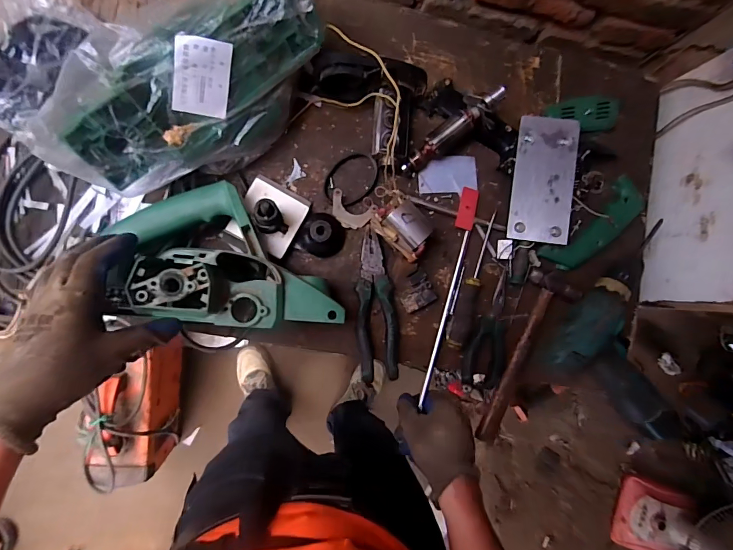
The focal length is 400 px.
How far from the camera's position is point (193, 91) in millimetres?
400

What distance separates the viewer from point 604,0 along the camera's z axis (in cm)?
70.2

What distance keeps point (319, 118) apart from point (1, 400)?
0.429 meters

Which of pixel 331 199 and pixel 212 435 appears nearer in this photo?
pixel 331 199

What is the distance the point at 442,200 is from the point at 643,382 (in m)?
0.346

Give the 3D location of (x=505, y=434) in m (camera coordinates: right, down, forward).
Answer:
(0.469, 0.539, 1.351)

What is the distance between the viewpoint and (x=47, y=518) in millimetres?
1220

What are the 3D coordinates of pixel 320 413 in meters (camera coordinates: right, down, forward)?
(-0.143, 0.432, 1.243)

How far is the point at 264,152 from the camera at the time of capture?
0.504 m

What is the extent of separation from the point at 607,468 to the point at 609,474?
0.89 inches

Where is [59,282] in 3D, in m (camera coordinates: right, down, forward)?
(-0.253, 0.006, 0.329)

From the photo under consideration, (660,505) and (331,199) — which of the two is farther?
(660,505)

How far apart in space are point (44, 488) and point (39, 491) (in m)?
0.016

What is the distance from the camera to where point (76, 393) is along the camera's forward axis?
0.314 metres

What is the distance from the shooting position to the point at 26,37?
44.7 cm

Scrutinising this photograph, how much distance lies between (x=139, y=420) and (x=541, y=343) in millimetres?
973

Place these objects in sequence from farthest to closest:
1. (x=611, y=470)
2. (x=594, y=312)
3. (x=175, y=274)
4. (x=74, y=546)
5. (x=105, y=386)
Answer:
(x=611, y=470), (x=74, y=546), (x=105, y=386), (x=594, y=312), (x=175, y=274)

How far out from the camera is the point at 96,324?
0.327m

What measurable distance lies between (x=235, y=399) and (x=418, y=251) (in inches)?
40.85

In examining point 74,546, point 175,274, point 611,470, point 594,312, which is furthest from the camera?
point 611,470

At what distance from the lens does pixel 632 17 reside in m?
0.731

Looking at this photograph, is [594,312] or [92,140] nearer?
[92,140]

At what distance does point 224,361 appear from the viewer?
1.278m
